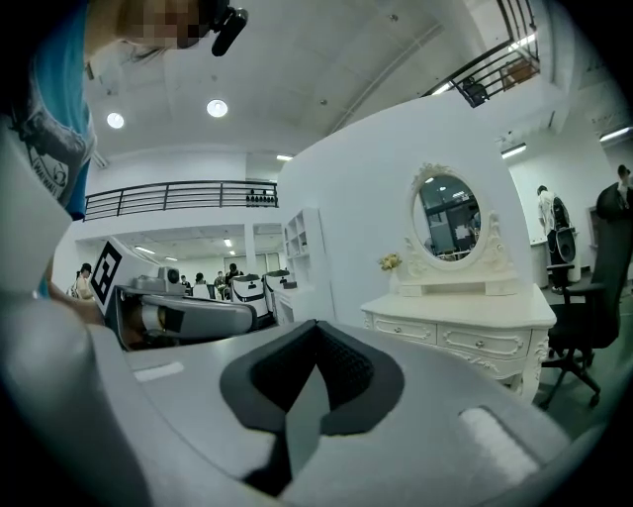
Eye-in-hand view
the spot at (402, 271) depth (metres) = 1.1
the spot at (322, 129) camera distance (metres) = 4.4
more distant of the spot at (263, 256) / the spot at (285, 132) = spot at (263, 256)
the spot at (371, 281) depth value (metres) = 1.4
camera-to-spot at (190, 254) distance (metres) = 4.5
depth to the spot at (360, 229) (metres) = 1.5
